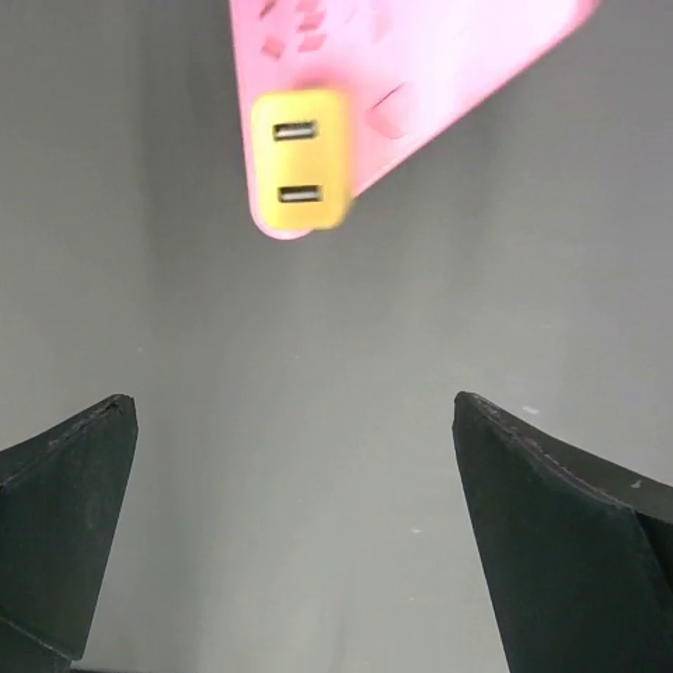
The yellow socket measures 3.0 centimeters across.
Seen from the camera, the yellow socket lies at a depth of 17.1 centimeters.
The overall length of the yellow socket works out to 4.3 centimeters.
